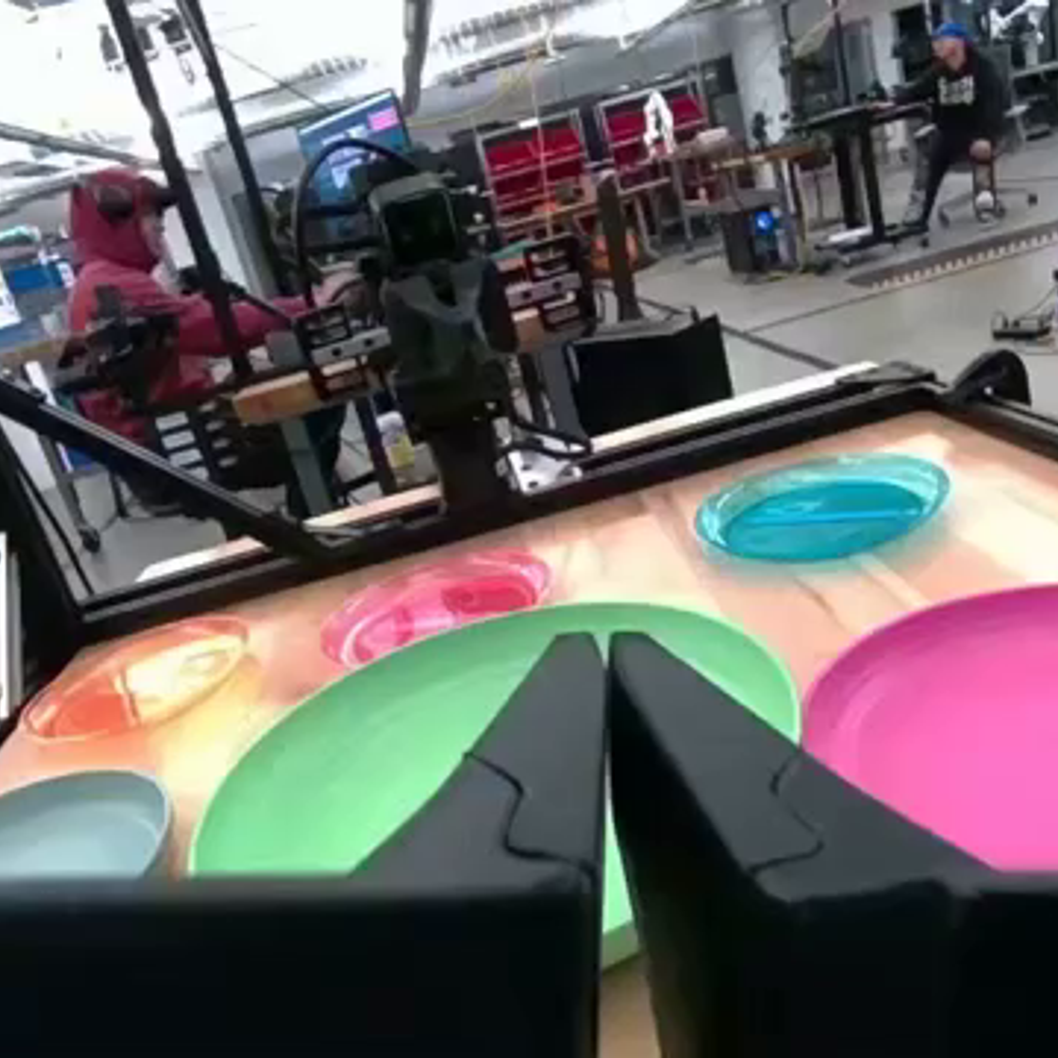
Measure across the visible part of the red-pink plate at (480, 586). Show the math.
True size ≈ 15.6 cm
Edges: (321, 639), (543, 564)
Apparent size = sqrt((543 - 321)^2 + (639 - 564)^2) = 234 px
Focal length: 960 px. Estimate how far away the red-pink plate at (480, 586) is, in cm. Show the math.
Depth = focal length * true size / apparent size = 960 * 15.6 / 234 = 64.0 cm
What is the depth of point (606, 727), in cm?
8.2
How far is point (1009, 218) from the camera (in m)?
4.45
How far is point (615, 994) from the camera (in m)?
0.30
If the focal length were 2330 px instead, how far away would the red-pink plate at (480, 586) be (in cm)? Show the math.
Depth = focal length * true size / apparent size = 2330 * 15.6 / 234 = 155.3 cm
